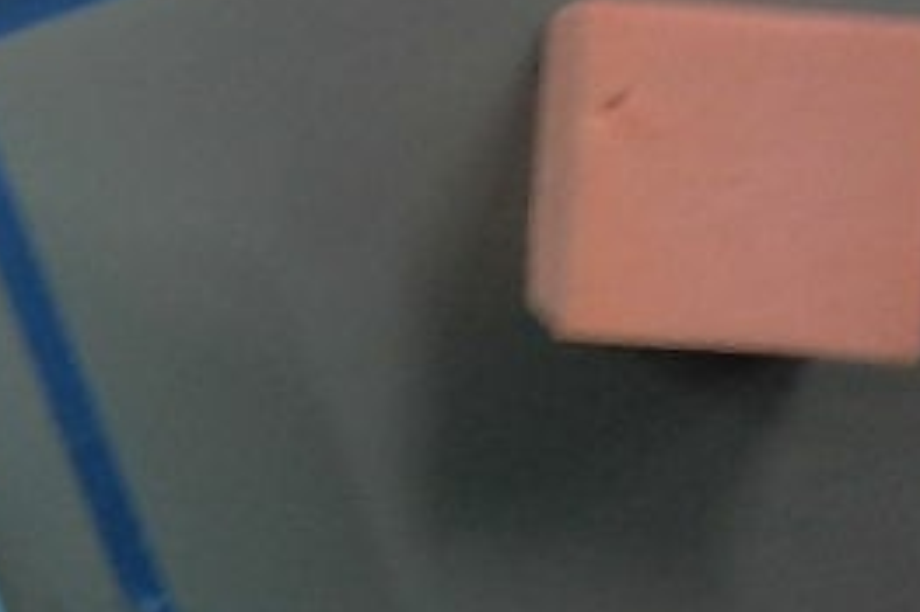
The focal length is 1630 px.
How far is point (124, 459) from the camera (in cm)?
35.6
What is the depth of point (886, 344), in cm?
28.6
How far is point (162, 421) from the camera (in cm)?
35.5
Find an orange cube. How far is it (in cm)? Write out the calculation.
Pixel: (739, 162)
Edge pixels: (726, 348), (752, 7)
Size in the image = sqrt((752 - 726)^2 + (348 - 7)^2) = 342 px
True size ≈ 6.0 cm
Depth = focal length * true size / size in the image = 1630 * 6.0 / 342 = 28.6 cm
